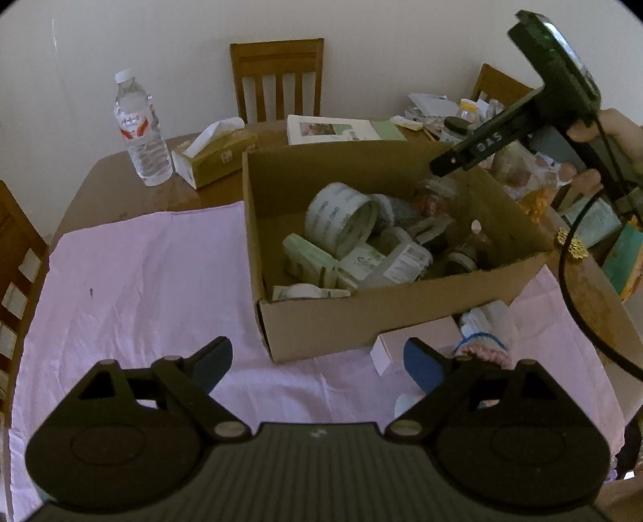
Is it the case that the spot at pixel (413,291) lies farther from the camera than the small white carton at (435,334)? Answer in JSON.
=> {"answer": false}
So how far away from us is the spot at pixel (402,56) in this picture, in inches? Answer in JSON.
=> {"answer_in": 42.1}
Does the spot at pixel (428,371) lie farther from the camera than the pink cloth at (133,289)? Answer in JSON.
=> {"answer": false}
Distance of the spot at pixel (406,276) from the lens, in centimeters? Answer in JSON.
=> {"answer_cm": 26.0}
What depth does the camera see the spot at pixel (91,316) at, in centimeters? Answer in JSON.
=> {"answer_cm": 28.5}
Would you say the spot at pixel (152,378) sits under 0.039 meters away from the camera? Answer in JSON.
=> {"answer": false}
